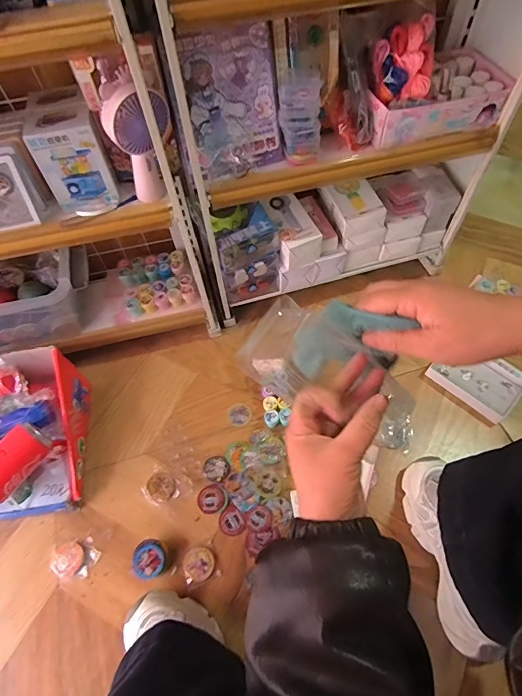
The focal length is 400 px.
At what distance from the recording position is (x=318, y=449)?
12.68 inches

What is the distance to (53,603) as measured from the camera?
1.990 feet

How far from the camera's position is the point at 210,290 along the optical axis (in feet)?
2.55

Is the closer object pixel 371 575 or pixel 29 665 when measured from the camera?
pixel 371 575

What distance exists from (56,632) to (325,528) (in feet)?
1.75

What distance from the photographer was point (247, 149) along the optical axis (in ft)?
1.88

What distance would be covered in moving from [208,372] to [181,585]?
14.14 inches

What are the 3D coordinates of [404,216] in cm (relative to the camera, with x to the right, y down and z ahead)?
(27.2, -24.9, 75.7)

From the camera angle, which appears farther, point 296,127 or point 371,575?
point 296,127

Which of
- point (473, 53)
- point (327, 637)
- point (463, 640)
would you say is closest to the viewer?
point (327, 637)

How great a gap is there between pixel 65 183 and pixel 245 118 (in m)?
0.26

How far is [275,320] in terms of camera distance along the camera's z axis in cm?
86.7

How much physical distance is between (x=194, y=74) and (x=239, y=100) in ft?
0.21

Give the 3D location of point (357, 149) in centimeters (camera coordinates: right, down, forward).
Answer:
(14.5, -29.6, 59.7)

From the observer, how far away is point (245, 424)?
2.415 ft

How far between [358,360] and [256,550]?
0.43m

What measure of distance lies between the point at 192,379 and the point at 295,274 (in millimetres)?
286

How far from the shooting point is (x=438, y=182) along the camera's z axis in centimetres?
74.0

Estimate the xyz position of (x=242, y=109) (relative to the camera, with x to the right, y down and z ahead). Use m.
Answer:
(-0.026, -0.324, 0.542)

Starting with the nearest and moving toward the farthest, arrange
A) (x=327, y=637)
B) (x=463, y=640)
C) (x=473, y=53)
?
(x=327, y=637) → (x=463, y=640) → (x=473, y=53)

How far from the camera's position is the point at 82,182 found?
0.52 meters

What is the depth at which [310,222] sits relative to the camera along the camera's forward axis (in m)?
0.70

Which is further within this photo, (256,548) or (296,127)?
(256,548)
